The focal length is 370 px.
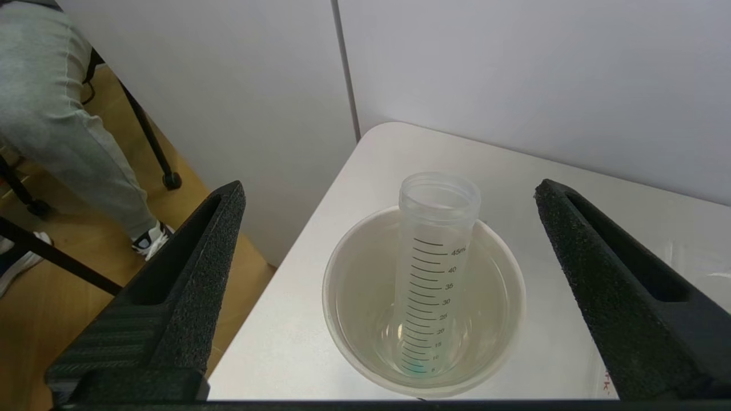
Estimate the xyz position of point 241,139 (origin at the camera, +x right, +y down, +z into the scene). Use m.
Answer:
(-0.181, -0.095, 0.554)

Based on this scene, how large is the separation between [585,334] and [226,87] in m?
0.445

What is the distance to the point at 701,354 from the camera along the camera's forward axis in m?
0.063

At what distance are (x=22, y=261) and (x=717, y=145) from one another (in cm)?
174.9

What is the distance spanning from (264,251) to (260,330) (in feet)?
2.695

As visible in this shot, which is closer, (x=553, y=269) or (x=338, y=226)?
(x=553, y=269)

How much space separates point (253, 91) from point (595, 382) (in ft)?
1.376

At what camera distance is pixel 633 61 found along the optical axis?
0.211m

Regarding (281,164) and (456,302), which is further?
(281,164)

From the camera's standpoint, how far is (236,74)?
422 mm

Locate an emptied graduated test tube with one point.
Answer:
(431, 268)

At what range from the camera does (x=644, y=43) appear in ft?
0.659

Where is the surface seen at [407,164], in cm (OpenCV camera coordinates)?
(3.9, -3.2, 31.4)

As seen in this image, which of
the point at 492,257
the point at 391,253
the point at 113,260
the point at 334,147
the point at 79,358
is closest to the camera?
the point at 79,358

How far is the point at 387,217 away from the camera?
18.9cm

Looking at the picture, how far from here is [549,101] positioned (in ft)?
0.840

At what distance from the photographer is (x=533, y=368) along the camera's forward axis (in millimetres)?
220

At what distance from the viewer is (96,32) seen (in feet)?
1.620
